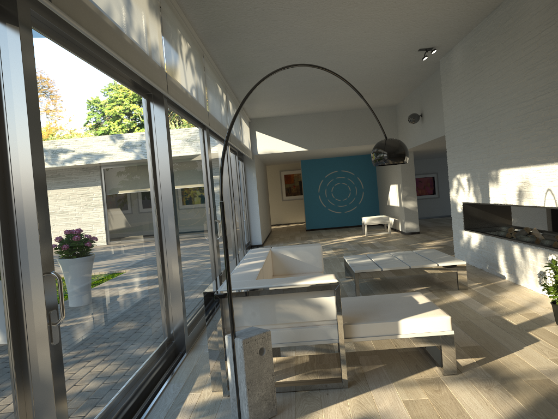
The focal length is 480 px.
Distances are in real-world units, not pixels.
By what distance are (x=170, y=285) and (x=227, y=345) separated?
55.0 inches

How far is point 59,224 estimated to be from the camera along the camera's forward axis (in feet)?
7.42

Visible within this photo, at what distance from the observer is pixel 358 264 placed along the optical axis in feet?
18.9

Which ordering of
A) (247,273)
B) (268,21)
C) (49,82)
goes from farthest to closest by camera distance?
(268,21) > (247,273) > (49,82)

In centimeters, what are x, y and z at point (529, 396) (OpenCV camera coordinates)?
(137, 106, 265)

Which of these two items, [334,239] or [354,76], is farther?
[334,239]

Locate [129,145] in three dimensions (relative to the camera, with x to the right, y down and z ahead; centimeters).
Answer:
(-103, -40, 335)

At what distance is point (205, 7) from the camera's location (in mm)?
4623

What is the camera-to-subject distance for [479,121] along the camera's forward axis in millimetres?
6031

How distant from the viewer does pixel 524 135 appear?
491cm

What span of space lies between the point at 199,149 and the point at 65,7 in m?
3.25

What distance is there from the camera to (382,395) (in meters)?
2.82

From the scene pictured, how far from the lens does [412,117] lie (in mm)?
9137

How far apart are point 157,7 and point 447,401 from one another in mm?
3430

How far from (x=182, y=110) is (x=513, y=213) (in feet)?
26.0

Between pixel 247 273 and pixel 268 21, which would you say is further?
pixel 268 21

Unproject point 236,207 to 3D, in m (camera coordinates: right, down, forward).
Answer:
(-0.79, 0.08, 8.96)

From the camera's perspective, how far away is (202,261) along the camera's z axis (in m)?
5.06

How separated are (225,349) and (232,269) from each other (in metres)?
0.97

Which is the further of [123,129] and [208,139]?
[208,139]

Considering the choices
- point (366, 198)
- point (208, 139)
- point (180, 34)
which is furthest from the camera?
point (366, 198)

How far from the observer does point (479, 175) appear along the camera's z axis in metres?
6.21

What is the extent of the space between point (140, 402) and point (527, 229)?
4.69m
